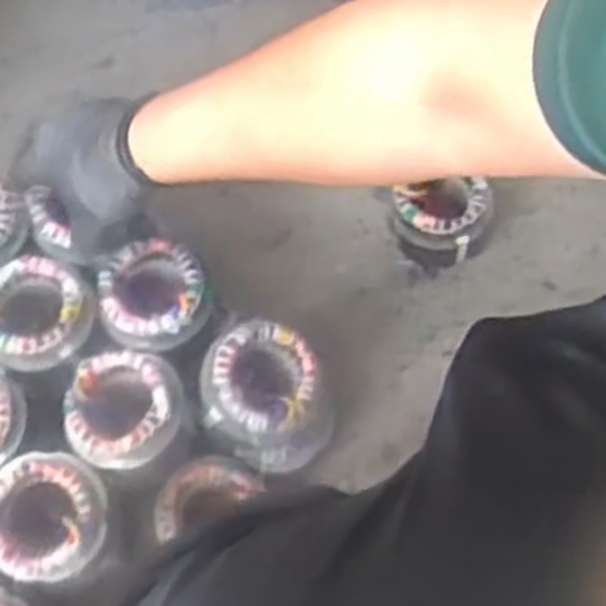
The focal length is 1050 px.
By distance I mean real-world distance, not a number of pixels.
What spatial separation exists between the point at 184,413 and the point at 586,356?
0.328m

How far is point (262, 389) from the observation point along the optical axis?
0.755 meters

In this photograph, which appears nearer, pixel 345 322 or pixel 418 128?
pixel 418 128

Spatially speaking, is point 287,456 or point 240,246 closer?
point 287,456

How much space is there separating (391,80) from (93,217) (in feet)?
0.899

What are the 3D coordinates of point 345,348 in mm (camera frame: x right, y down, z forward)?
(34, 37, 859)

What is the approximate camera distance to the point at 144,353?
0.747 metres

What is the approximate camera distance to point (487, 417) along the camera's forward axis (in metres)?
0.446

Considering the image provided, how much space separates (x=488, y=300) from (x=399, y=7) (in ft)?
1.498

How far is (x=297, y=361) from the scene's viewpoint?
0.730 metres

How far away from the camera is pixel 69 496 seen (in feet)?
2.304

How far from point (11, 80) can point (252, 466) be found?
436 millimetres

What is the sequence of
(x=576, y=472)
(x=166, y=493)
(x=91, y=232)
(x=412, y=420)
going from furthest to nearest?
1. (x=412, y=420)
2. (x=166, y=493)
3. (x=91, y=232)
4. (x=576, y=472)

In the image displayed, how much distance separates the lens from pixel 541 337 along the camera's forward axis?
1.653 feet

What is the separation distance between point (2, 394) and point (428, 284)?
0.367m

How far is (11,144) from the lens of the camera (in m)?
0.961

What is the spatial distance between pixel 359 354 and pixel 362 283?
0.067 m

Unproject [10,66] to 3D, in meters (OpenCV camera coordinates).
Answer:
(-0.271, -0.219, 0.954)

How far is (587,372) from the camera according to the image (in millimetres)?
471

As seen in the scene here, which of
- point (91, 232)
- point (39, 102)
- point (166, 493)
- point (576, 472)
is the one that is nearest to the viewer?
point (576, 472)

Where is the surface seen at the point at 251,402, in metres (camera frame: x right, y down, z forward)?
(-0.035, 0.067, 0.711)

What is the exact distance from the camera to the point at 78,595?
0.788m

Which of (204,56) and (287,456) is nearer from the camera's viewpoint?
(287,456)
